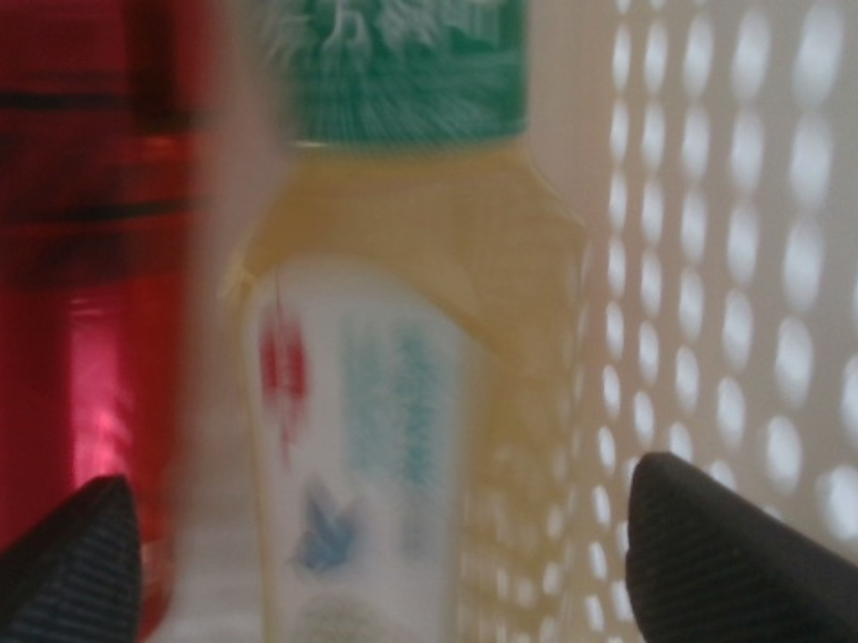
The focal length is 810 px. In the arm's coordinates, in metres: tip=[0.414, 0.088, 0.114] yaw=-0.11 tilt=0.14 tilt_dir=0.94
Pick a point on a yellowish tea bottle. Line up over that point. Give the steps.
Yellowish tea bottle: at (399, 322)
Spot straight below the gripper: (359, 383)
Gap right in the image ≈ 0.010 m
Gap up in the image ≈ 0.014 m
Image right, in the arm's axes = (cos(yaw), sin(yaw)) = (cos(-0.11), sin(-0.11)) = (0.994, -0.110)
Image up, in the arm's axes = (-sin(yaw), cos(yaw)) = (0.110, 0.994)
Move = gap right × image right + gap up × image up = 0.010 × (0.994, -0.110) + 0.014 × (0.110, 0.994) = (0.011, 0.013) m
Goal = tip + move = (0.414, 0.088) + (0.011, 0.013) = (0.425, 0.101) m
Distance to move = √(0.011² + 0.013²) = 0.017 m
Already lined up (within 0.02 m)? 0.017 < 0.02, so yes
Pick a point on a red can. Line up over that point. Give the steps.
Red can: at (42, 268)
Spot straight below the gripper: (359, 383)
Gap right in the image ≈ -0.072 m
Gap up in the image ≈ 0.028 m
Image right, in the arm's axes = (cos(yaw), sin(yaw)) = (cos(-0.11), sin(-0.11)) = (0.994, -0.110)
Image up, in the arm's axes = (-sin(yaw), cos(yaw)) = (0.110, 0.994)
Move = gap right × image right + gap up × image up = -0.072 × (0.994, -0.110) + 0.028 × (0.110, 0.994) = (-0.068, 0.036) m
Goal = tip + move = (0.414, 0.088) + (-0.068, 0.036) = (0.346, 0.124) m
Distance to move = √((-0.068)² + 0.036²) = 0.077 m
Already lined up (within 0.02 m)? 0.077 ≥ 0.02, so no
